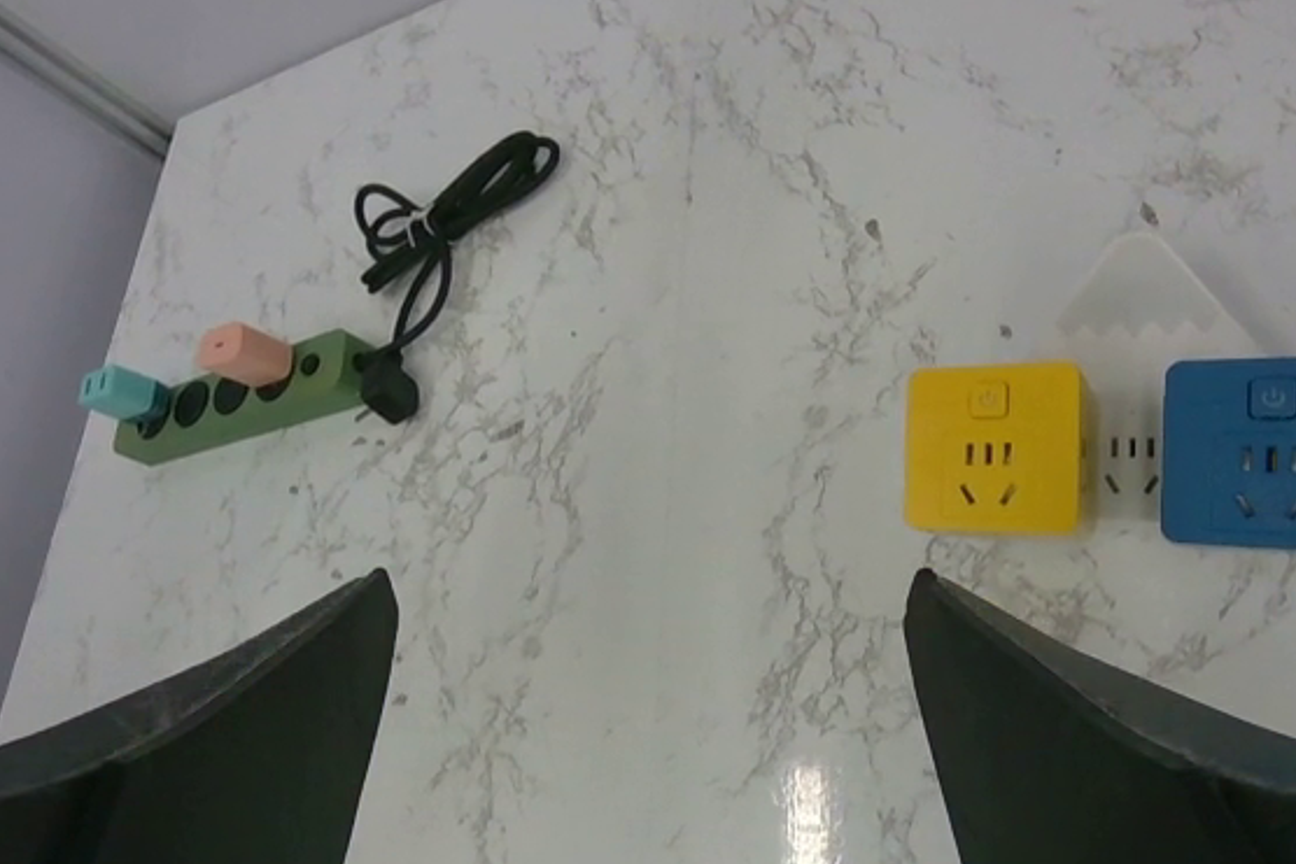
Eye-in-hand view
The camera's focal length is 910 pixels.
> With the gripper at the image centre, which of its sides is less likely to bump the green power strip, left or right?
right
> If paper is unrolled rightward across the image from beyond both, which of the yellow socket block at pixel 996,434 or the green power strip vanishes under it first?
the green power strip
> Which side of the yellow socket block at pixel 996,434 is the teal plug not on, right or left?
right
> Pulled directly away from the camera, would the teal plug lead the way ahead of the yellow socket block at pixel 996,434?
yes
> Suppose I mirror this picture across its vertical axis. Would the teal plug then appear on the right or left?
right
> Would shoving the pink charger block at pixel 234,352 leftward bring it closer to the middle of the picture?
no
